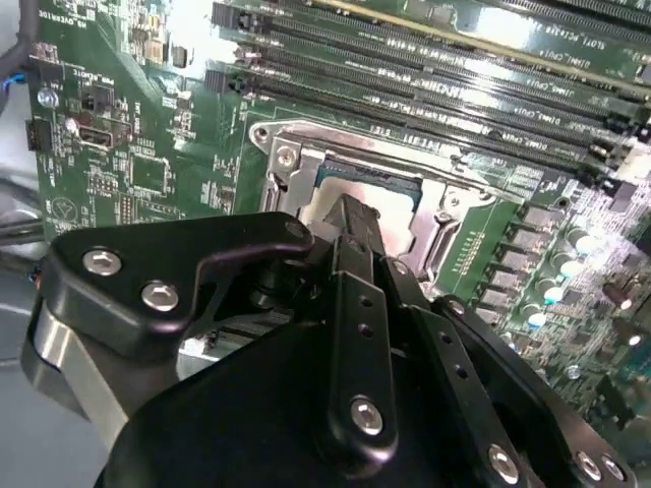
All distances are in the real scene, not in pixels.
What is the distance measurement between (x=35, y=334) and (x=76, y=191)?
13.2cm

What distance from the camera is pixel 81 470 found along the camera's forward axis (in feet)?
0.505

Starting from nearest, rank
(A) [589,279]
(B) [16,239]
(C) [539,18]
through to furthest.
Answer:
(C) [539,18]
(A) [589,279]
(B) [16,239]

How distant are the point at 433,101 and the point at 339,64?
0.124 feet

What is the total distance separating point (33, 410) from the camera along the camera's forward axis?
6.63 inches

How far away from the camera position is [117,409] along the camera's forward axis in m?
0.062

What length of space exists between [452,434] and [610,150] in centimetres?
13.1

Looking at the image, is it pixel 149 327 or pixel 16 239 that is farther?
pixel 16 239

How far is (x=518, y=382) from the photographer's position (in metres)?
0.095

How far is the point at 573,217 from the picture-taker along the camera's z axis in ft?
0.554

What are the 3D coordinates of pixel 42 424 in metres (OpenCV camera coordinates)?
(-0.116, 0.076, 0.165)

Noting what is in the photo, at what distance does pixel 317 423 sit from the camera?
0.063m

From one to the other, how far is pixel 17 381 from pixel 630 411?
11.11 inches

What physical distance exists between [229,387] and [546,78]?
149 millimetres

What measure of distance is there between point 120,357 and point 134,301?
10 mm

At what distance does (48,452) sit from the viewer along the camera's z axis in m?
0.156

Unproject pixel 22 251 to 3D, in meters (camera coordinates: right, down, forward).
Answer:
(-0.166, 0.005, 0.219)

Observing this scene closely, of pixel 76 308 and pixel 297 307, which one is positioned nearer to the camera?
pixel 76 308

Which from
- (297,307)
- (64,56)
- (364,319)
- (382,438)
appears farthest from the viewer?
(64,56)

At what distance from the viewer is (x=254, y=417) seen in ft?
0.205

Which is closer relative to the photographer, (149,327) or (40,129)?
(149,327)

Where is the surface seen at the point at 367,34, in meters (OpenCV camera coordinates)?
(0.016, -0.074, 0.142)

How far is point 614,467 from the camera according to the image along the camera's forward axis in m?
0.080
